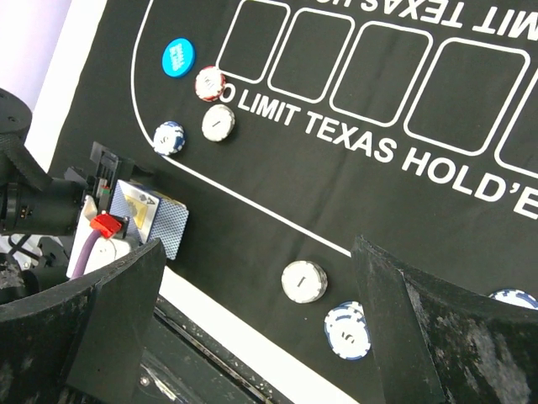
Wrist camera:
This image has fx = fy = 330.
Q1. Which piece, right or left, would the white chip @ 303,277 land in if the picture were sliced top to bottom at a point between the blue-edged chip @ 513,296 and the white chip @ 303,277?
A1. left

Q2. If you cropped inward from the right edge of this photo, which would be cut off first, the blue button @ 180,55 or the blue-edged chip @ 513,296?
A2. the blue-edged chip

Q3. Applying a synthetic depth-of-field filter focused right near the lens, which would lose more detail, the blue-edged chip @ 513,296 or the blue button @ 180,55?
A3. the blue button

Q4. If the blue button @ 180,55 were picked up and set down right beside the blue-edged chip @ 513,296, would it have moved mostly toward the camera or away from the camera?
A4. toward the camera

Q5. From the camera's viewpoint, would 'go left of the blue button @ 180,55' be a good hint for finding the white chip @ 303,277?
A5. no

